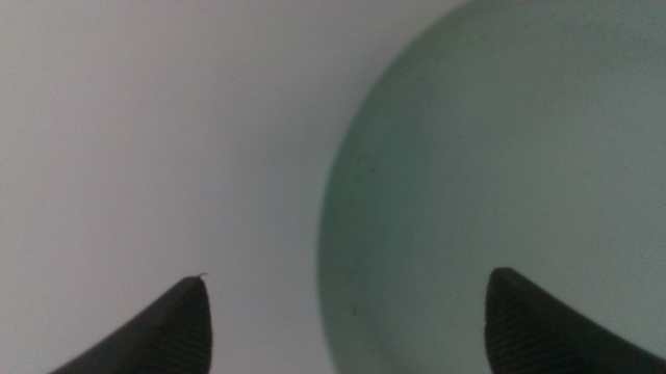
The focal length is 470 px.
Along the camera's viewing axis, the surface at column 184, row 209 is 16.8cm out.
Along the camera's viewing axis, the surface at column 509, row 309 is 10.4cm out.
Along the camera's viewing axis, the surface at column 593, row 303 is 17.9cm out.
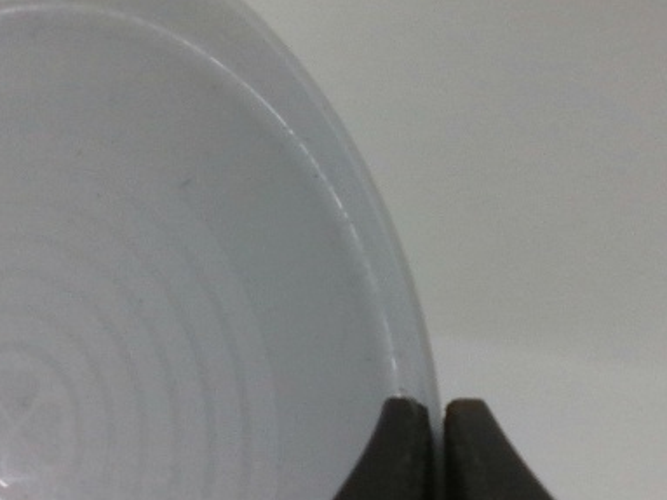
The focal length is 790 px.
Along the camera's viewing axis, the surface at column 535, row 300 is 26.4cm out.
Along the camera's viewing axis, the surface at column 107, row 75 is 14.6cm out.
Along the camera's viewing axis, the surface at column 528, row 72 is 27.8cm out.
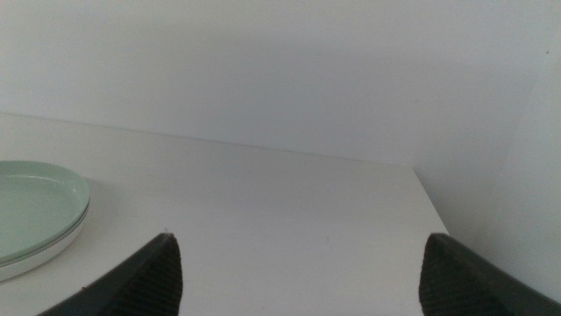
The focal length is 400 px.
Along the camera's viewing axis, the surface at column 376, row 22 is 57.3cm out.
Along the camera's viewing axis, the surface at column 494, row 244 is 64.3cm out.
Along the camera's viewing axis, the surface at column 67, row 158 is 52.4cm out.
